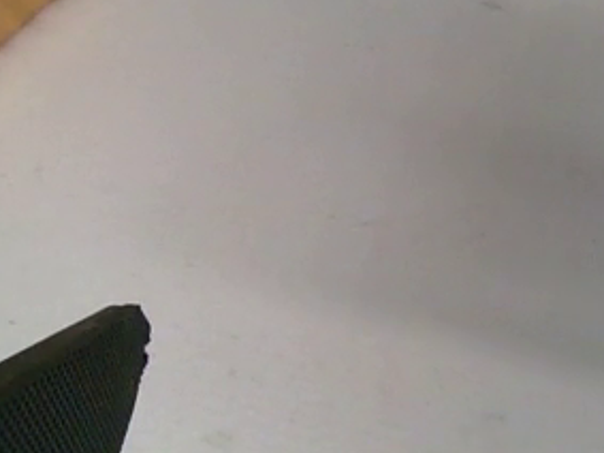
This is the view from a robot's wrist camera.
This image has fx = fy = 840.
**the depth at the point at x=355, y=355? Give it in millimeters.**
300

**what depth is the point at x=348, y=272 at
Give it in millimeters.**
309

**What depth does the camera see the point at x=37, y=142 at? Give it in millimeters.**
340

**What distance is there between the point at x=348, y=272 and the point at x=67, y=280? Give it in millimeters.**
105

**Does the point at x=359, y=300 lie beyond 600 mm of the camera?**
no

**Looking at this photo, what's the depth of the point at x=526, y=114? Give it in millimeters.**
318

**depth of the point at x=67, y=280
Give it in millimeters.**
322

